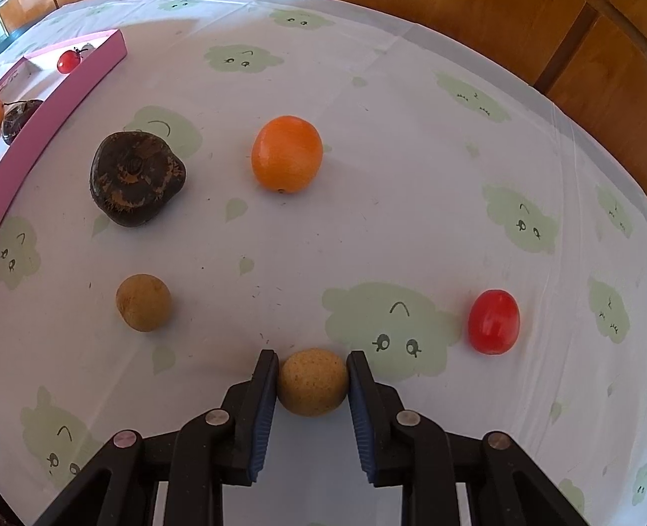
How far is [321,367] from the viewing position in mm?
106

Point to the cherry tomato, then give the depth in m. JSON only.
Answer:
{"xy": [492, 321], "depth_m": 0.122}

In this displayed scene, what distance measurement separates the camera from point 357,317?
133 mm

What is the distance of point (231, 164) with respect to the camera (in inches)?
6.17

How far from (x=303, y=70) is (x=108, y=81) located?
0.550 feet

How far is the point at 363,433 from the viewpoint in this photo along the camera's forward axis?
80 mm

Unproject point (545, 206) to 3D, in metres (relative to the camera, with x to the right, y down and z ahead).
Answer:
(0.160, -0.042, 0.177)

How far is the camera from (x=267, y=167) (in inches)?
5.32

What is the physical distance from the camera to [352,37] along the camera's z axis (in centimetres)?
22.4

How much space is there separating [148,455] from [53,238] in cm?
14.5

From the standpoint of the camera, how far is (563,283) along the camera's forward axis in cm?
15.6

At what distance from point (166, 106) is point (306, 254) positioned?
5.81 inches

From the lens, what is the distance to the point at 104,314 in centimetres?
11.8

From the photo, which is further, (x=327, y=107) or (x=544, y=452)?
(x=327, y=107)

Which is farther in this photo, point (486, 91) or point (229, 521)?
point (486, 91)

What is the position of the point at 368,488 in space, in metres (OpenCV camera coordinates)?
(0.020, 0.095, 0.104)

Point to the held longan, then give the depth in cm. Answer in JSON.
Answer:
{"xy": [313, 381], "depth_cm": 10.3}

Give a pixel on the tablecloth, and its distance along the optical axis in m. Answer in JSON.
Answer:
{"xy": [368, 239], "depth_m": 0.149}

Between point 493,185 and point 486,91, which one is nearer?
point 493,185

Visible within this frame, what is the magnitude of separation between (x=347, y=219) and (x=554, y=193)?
173 mm
